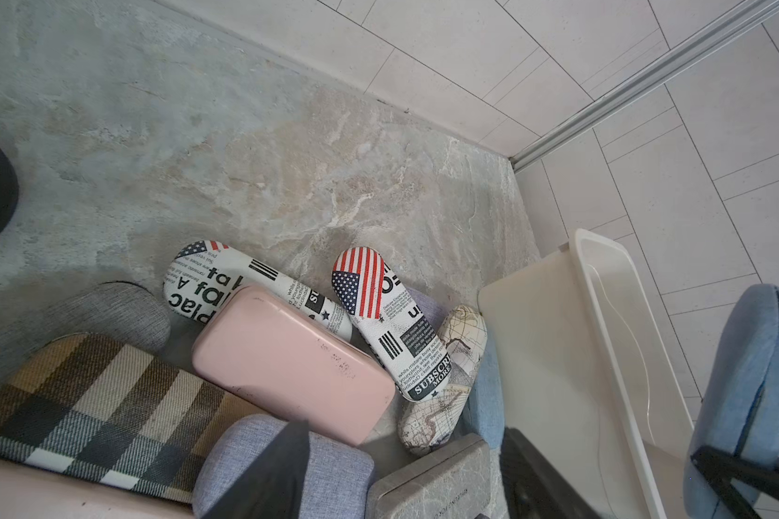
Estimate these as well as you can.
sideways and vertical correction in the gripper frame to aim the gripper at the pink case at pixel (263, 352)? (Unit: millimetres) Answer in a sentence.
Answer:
To line the gripper up with the pink case at pixel (263, 352) in its own frame, it should move 107 millimetres left and 78 millimetres down.
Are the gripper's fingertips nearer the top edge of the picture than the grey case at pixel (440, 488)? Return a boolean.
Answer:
True.
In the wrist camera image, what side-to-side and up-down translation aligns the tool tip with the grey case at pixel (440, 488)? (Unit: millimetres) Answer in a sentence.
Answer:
30 millimetres right and 216 millimetres down should do it.
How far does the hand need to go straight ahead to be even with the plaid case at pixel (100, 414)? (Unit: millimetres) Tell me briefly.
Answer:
48 millimetres ahead.
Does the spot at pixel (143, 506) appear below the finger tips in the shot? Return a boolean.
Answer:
True.
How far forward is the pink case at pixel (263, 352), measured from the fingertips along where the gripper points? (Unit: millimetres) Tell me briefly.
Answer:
Roughly 114 millimetres ahead of the tips.
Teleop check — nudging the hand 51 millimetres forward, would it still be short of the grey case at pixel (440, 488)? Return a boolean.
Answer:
true
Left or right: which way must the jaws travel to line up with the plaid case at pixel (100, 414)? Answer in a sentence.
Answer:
I'm going with left.
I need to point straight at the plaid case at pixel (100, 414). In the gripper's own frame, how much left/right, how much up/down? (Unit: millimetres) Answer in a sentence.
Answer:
To center the plaid case at pixel (100, 414) on the tool axis, the gripper moves 161 millimetres left and 57 millimetres down.
